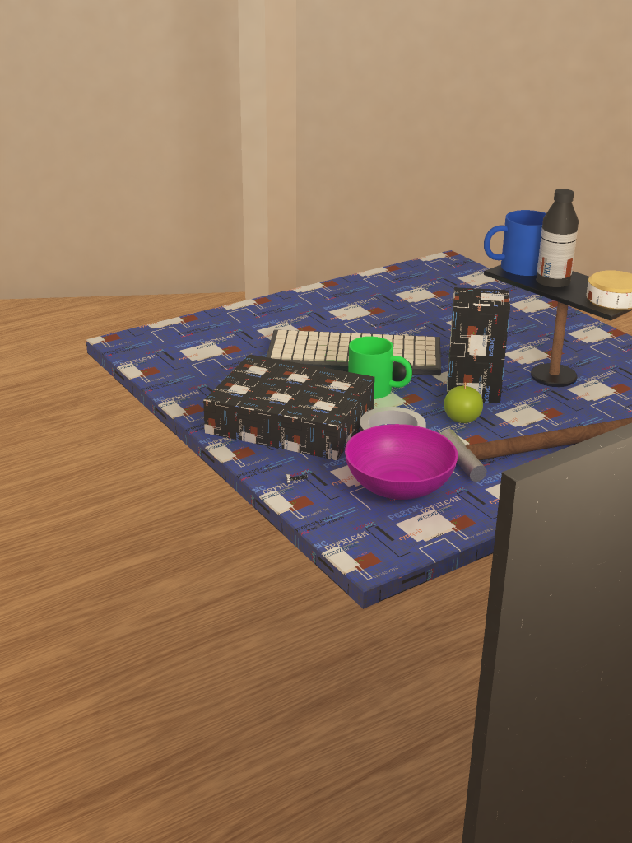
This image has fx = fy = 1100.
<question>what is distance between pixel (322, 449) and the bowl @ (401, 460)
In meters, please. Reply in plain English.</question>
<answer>About 0.12 m apart.</answer>
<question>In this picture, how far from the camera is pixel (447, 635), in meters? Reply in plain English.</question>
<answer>That's 2.38 m.</answer>
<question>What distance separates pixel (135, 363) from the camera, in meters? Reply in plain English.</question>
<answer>I'd estimate 1.91 m.</answer>
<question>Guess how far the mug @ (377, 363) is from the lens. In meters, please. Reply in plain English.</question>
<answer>Approximately 1.77 m.</answer>
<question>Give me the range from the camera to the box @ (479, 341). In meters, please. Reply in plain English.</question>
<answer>1.74 m or so.</answer>
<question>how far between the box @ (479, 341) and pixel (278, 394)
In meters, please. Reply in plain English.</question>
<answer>~0.33 m</answer>
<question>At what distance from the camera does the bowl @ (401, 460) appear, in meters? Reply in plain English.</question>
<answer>The bowl @ (401, 460) sits about 1.61 m away.</answer>
